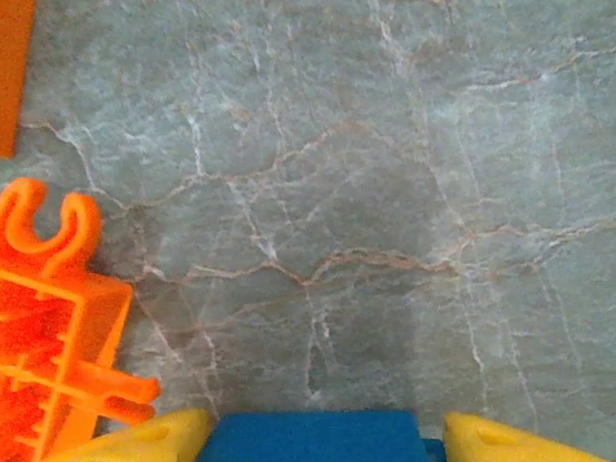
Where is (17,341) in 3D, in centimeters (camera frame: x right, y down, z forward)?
(-5.0, 1.9, 8.8)

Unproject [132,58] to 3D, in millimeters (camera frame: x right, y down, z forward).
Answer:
(-36, -35, 107)

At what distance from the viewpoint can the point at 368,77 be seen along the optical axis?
102 mm

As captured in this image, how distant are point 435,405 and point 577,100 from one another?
0.222 ft

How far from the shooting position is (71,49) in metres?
0.11

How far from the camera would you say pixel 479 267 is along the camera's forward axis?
0.10 meters

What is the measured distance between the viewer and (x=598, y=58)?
9.8 centimetres

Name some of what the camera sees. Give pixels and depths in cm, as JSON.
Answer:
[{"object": "orange lattice plate", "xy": [1, 344], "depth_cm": 8.7}]

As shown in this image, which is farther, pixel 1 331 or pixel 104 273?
pixel 104 273

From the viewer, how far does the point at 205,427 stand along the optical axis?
0.09 metres

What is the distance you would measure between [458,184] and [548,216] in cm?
1.9

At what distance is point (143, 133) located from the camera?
0.11 m

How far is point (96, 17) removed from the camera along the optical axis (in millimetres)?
107

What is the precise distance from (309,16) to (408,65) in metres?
0.02

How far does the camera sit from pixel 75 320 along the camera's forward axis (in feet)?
0.27

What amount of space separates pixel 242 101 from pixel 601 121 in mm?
72
